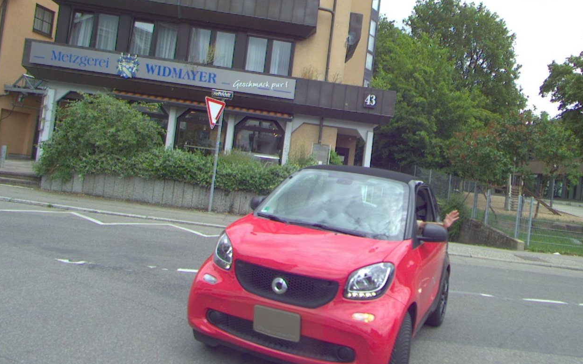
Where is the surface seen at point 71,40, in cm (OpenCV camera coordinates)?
(-759, -478, 1701)

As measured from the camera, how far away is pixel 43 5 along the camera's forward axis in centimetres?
2345

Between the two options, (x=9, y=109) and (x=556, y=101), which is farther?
(x=9, y=109)

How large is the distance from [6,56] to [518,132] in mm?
21894

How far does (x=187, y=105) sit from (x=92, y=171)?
14.7 feet

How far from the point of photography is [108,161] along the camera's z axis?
12655 mm

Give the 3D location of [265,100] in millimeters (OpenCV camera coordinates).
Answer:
(-865, -2698, 16056)

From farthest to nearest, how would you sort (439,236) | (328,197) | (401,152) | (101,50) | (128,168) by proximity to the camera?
(401,152), (101,50), (128,168), (328,197), (439,236)

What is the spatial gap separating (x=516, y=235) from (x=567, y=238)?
6.96 ft

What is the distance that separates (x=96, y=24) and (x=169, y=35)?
7.86ft

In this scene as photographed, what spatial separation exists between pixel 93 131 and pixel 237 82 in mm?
4894

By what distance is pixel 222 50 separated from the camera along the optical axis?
1704cm

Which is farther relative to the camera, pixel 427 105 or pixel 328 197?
pixel 427 105

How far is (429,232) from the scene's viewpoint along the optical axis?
162 inches

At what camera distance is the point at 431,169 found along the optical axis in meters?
23.5

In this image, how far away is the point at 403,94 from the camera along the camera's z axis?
27277 millimetres

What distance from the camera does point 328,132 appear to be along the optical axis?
16.7 metres

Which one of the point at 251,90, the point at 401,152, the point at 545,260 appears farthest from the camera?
the point at 401,152

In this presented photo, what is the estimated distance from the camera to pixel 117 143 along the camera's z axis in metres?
12.4

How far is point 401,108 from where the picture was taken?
29.2m

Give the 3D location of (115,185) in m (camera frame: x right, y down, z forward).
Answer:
(-4.55, 0.07, 12.84)

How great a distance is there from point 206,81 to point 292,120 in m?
3.13

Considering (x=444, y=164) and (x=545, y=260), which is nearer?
(x=545, y=260)
